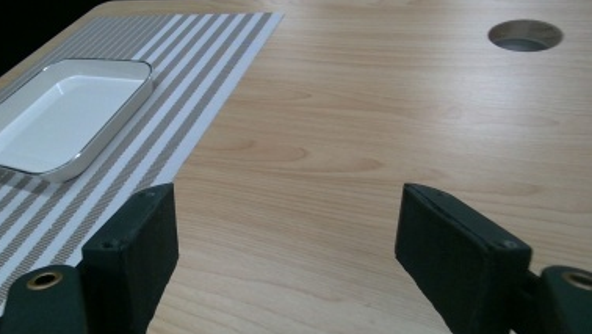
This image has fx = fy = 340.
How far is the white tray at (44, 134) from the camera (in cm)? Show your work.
Physical span ≈ 15.5 cm
Opposite edges: (4, 167), (136, 61)
Span in pixels = sqrt((136 - 4)^2 + (167 - 61)^2) = 169 px
Depth = focal length * physical span / span in pixels = 340 * 15.5 / 169 = 31.2 cm
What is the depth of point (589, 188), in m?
0.18
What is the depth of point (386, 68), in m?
0.28
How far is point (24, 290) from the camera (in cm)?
6.1
